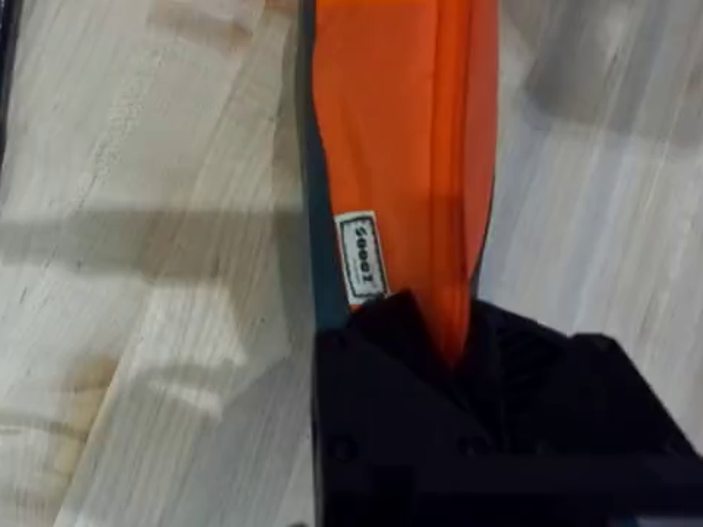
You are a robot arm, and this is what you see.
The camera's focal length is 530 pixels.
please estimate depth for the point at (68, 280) 0.223 m
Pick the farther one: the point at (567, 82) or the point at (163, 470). the point at (567, 82)
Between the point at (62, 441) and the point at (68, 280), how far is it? 0.070 m
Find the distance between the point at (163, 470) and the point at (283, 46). 0.205 m
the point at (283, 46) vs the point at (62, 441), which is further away the point at (283, 46)
